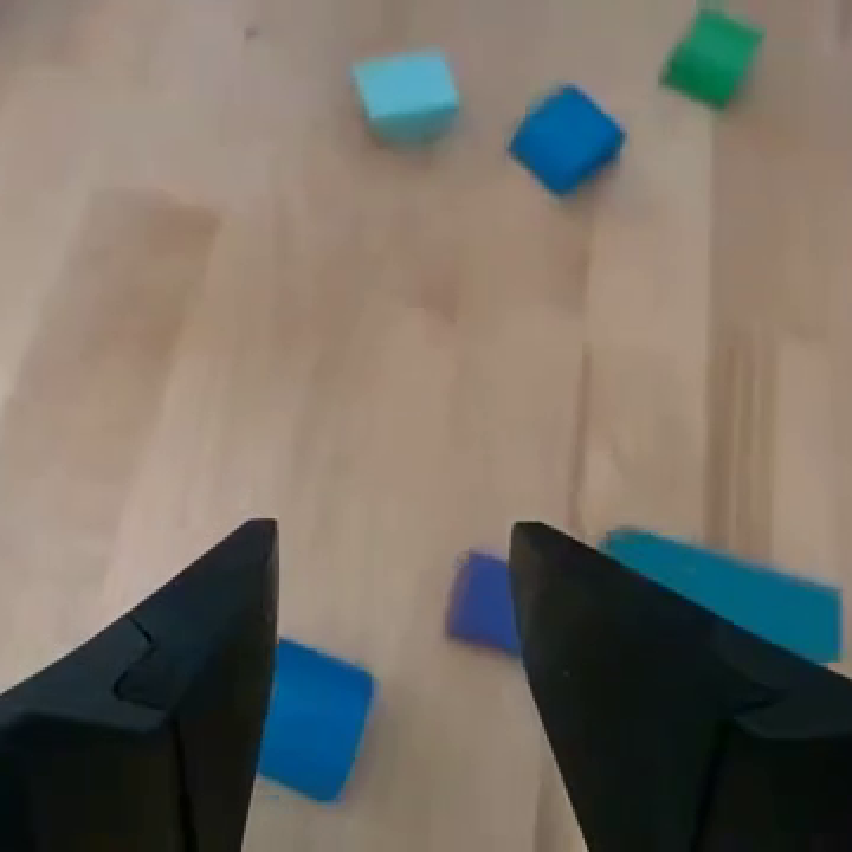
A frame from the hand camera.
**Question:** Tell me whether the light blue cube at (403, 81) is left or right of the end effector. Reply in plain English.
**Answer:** For the light blue cube at (403, 81), it's right.

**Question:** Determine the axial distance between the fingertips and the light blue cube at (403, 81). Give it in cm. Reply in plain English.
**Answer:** Close to 22.7 cm.

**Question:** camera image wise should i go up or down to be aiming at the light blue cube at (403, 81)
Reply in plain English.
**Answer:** Looks like up.

